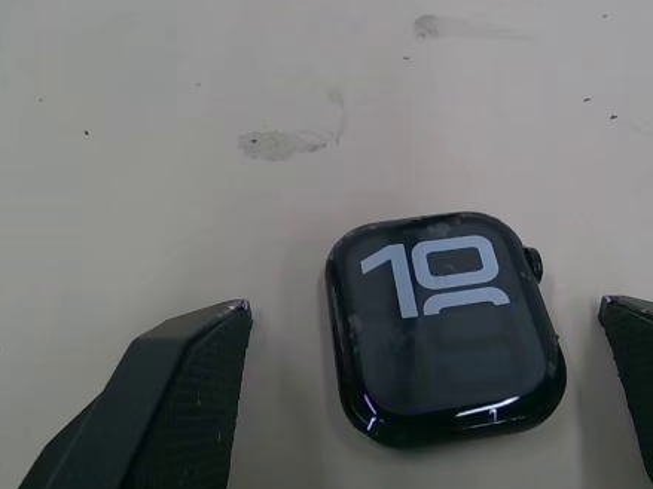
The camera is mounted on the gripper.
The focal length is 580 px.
Which one is closer to the lens, the point at (515, 226) or the point at (494, 309), in this image?
A: the point at (515, 226) B: the point at (494, 309)
B
does the point at (502, 422) sit closer to the lens than the point at (631, 144) does
A: No B: Yes
B
How far is the point at (515, 226) located from the point at (298, 474)?
A: 63 mm B: 110 mm
A
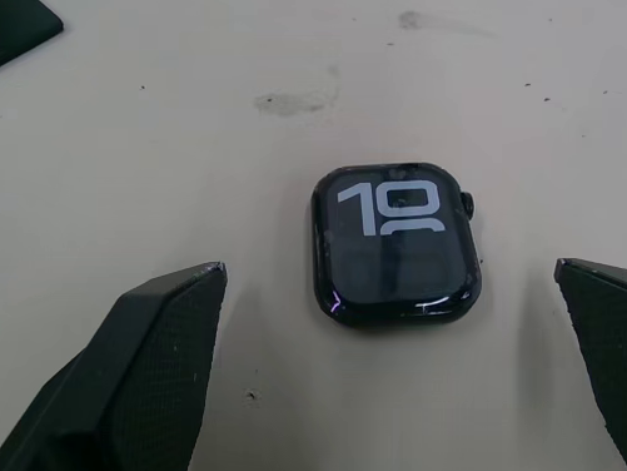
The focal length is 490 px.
Which one is closer to the lens, the point at (229, 381) or the point at (553, 90), in this image?
A: the point at (229, 381) B: the point at (553, 90)
A
does the point at (324, 436) sit closer to the lens than the point at (138, 295) does
A: Yes B: No
B
How far is the point at (138, 295) located from the point at (229, 381)?
A: 19 mm B: 72 mm C: 36 mm
C
